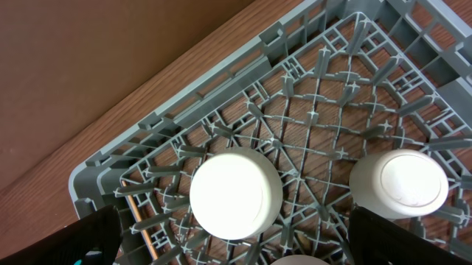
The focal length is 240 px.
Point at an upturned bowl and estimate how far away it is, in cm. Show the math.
Location: (236, 193)
Opposite edges: (196, 218), (277, 171)
Size in pixels = sqrt((277 - 196)^2 + (218 - 171)^2) = 94 px
True size: about 11.3 cm
Distance = focal length * true size / size in pixels = 240 * 11.3 / 94 = 28.9 cm
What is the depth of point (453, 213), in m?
0.224
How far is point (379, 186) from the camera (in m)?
0.212
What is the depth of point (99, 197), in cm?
35.3
